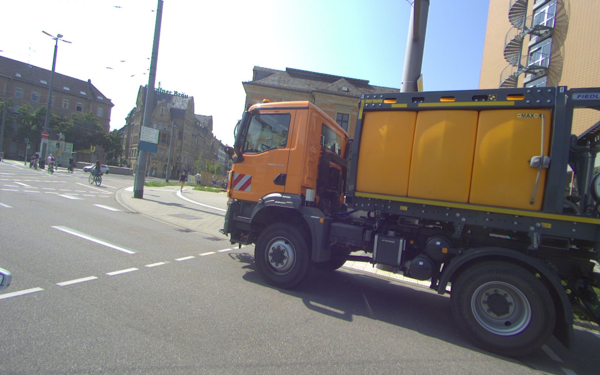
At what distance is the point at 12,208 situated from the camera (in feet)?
28.9

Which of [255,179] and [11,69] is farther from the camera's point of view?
[11,69]

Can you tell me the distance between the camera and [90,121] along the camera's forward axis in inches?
2530

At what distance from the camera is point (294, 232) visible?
4.99m

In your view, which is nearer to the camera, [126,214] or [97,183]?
[126,214]

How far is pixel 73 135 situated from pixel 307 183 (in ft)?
246

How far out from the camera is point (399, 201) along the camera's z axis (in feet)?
13.8

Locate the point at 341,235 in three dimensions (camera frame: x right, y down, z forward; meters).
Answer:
(0.60, 0.57, 4.64)

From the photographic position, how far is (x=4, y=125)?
55039 mm

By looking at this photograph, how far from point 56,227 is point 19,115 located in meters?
78.2

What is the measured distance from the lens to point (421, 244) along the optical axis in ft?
14.8

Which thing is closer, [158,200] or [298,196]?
[298,196]

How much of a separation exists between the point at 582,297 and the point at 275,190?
15.9 feet

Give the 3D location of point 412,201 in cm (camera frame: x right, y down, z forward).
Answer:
(148, 6, 412)

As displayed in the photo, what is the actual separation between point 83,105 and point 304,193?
8559cm

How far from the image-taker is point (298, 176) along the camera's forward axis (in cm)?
498

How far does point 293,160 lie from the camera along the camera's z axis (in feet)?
16.6

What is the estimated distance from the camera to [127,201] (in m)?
14.9

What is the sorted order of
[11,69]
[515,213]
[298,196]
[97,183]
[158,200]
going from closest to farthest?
[515,213] → [298,196] → [158,200] → [97,183] → [11,69]

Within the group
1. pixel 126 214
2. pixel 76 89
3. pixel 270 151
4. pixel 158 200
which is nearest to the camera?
pixel 270 151

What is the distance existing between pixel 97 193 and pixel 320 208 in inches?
639

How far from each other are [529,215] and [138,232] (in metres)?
8.43

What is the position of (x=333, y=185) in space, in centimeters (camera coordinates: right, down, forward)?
(57, -18, 540)
